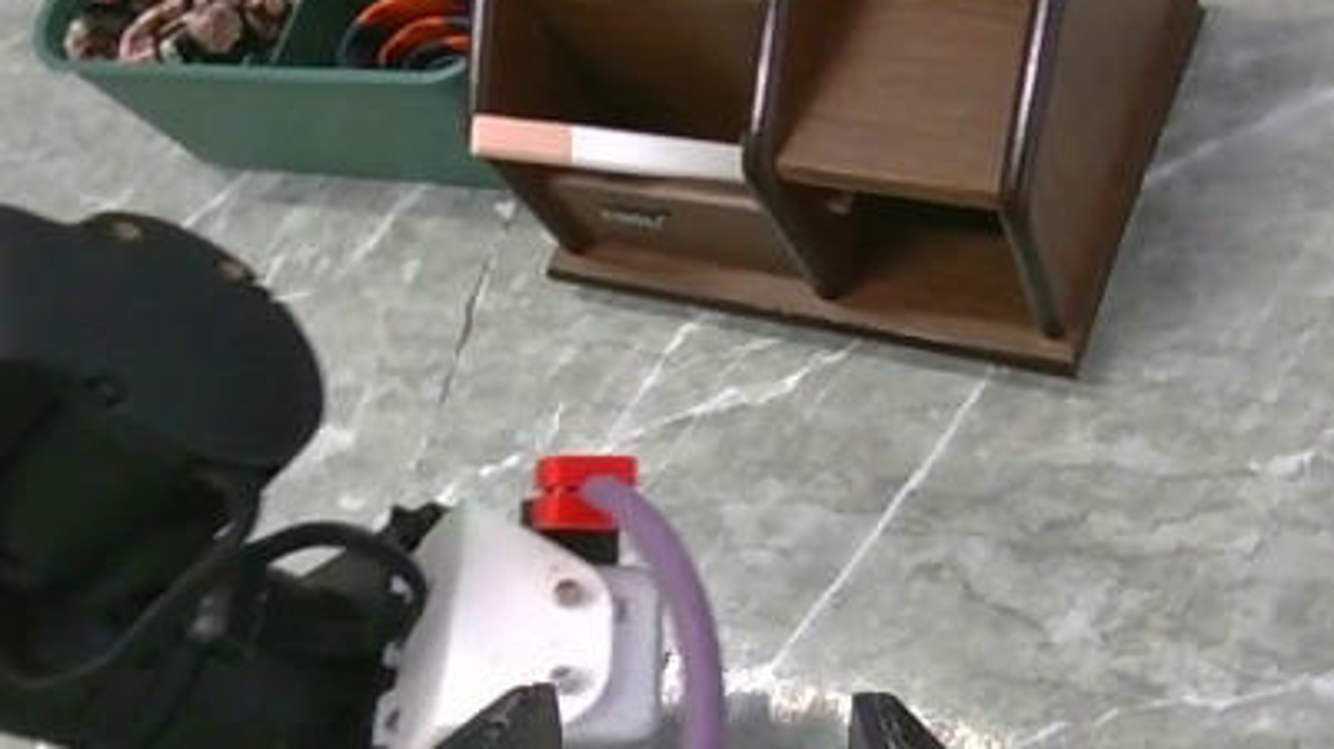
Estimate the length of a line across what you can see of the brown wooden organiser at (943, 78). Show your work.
Physical size ≈ 22.5 cm
Edge pixels: (477, 68), (1182, 68)
Size in pixels = 1182 - 477 = 705 px
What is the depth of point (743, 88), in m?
0.411
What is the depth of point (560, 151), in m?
0.409
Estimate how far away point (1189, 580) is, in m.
0.380
